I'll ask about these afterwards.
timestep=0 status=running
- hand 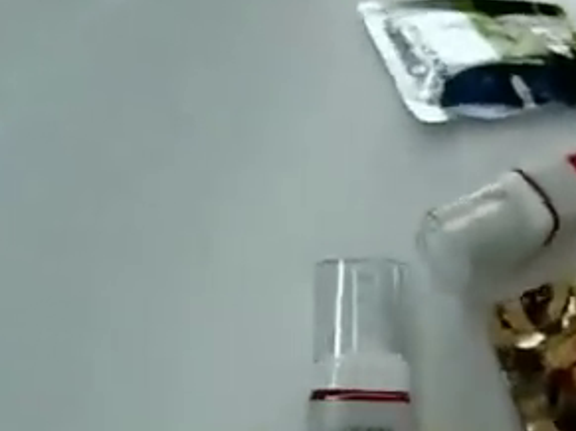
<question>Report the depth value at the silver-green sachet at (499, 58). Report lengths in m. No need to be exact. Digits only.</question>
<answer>0.20</answer>
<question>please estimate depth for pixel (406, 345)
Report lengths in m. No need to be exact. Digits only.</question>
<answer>0.13</answer>
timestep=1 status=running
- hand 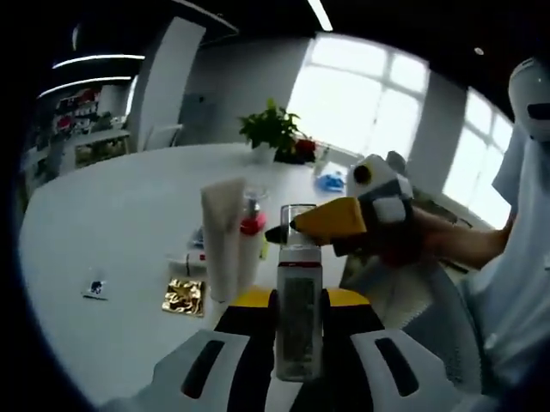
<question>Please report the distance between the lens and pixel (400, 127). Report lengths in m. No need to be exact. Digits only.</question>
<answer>1.81</answer>
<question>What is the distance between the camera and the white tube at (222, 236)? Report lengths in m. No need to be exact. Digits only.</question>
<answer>0.16</answer>
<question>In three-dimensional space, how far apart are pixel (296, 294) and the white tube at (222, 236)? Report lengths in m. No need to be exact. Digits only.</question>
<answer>0.09</answer>
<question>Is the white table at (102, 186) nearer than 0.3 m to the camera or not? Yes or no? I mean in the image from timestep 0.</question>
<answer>Yes.</answer>
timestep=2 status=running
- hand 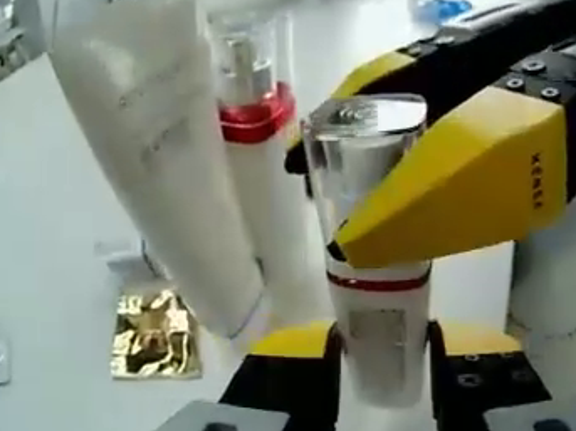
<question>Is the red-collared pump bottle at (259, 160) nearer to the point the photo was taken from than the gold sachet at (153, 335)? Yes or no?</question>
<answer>Yes.</answer>
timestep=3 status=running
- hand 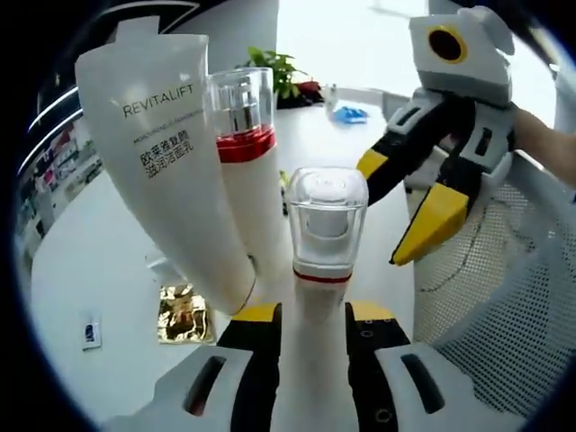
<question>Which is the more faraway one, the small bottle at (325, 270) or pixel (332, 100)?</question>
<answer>pixel (332, 100)</answer>
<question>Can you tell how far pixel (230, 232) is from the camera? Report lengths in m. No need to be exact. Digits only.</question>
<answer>0.09</answer>
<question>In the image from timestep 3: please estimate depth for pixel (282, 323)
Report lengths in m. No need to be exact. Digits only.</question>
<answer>0.14</answer>
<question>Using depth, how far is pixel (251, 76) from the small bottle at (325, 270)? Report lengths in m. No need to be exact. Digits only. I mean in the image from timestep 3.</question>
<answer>0.10</answer>
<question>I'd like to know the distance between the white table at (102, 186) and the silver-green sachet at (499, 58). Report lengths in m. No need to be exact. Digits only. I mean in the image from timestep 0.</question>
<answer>0.22</answer>
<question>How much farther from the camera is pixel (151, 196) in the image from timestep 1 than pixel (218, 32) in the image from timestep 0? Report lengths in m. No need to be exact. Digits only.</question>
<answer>0.17</answer>
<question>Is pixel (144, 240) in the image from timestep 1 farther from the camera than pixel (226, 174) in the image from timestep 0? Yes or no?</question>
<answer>Yes.</answer>
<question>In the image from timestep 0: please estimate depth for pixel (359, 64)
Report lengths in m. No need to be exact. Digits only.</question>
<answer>0.21</answer>
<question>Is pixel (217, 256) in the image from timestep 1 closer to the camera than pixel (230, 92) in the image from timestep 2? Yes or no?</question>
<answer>No.</answer>
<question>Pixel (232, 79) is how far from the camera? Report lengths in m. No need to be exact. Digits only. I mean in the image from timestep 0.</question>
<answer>0.21</answer>
